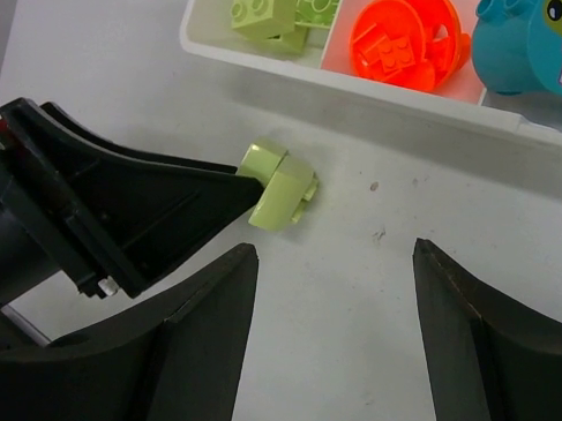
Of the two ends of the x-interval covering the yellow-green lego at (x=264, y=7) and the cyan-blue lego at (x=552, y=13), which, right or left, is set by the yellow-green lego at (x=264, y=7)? left
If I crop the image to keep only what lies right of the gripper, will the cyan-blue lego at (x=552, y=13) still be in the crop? yes
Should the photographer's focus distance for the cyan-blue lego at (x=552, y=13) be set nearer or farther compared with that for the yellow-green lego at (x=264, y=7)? nearer
